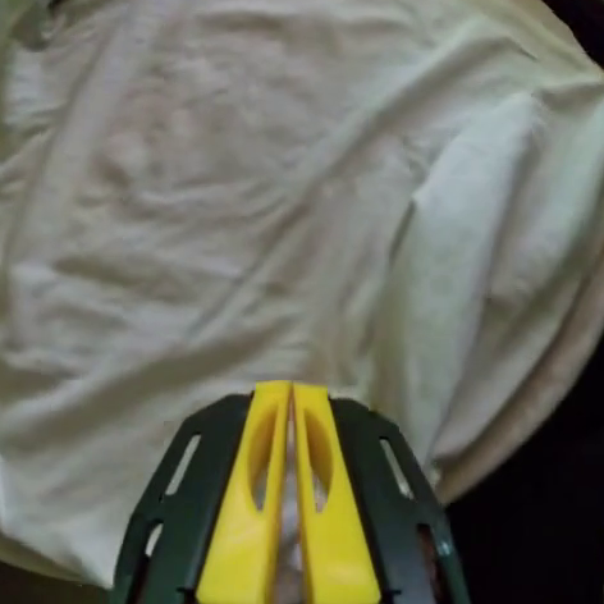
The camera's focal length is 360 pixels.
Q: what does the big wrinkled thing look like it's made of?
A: it looks like it's made of soft fabric.
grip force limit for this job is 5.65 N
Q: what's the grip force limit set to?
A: 5.65 N
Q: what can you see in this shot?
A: a pale crumpled cloth and a gripper
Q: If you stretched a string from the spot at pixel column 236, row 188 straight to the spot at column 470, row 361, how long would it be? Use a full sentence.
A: The spot at column 470, row 361 lies at a distance from the spot at pixel column 236, row 188 of about 164 mm.
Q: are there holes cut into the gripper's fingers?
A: yes, there are
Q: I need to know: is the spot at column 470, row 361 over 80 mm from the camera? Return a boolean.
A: true
